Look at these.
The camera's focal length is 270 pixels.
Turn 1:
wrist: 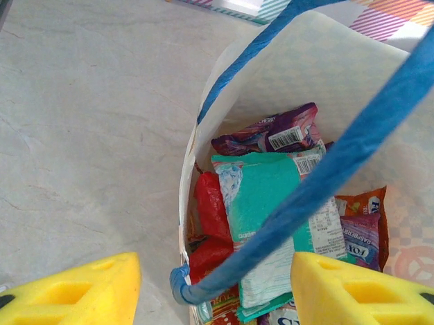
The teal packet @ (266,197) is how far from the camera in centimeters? Approx. 24.7 centimetres
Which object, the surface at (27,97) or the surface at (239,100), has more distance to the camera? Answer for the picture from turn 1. The surface at (27,97)
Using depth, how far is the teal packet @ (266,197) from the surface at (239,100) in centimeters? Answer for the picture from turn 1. Approx. 11.3 centimetres
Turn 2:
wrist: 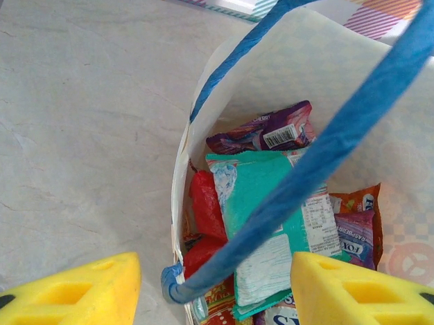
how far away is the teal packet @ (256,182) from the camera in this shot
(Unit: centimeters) Approx. 24.7 centimetres
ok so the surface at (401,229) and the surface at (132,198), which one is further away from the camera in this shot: The surface at (132,198)
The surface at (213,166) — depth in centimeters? Approx. 24.4 centimetres
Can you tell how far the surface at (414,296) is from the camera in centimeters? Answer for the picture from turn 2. Approx. 6.2 centimetres
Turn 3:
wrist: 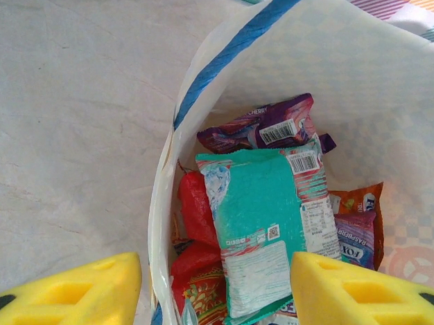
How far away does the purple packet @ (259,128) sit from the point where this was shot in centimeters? Approx. 28.3 centimetres
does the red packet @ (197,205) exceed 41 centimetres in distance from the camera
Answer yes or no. No
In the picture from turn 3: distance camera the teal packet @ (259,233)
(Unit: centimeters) Approx. 22.7 centimetres
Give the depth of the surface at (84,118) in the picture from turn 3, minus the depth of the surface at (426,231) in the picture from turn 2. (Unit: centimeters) 7.6 centimetres
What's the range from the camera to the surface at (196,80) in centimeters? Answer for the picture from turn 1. Approx. 44.4 centimetres
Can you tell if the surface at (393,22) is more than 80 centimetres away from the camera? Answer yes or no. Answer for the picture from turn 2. No
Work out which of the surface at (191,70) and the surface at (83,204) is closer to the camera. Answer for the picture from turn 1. The surface at (83,204)
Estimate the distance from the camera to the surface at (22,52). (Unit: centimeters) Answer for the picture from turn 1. Approx. 38.8 centimetres
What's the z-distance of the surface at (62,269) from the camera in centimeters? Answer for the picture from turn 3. Approx. 30.8 centimetres
